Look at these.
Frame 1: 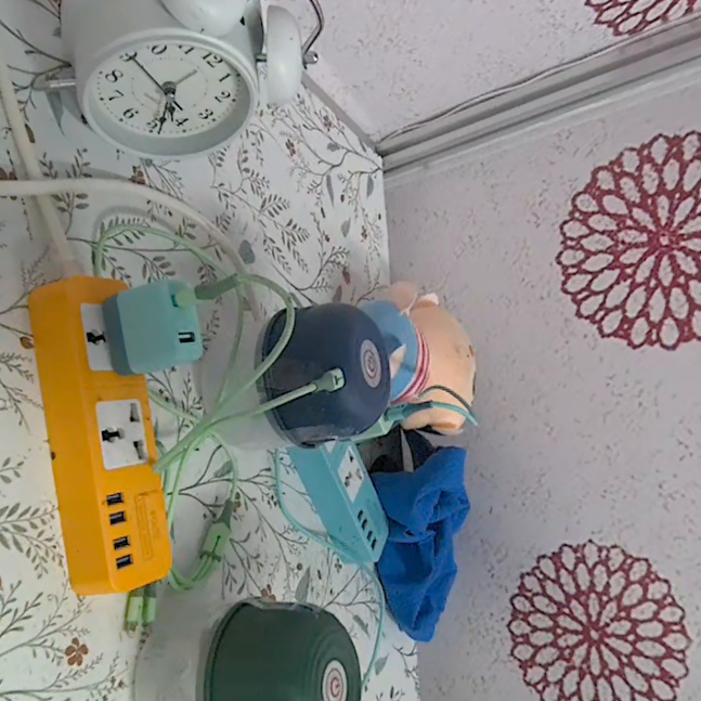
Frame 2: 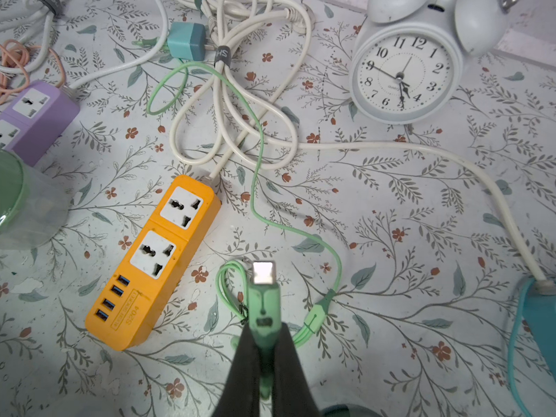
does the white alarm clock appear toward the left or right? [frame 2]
right

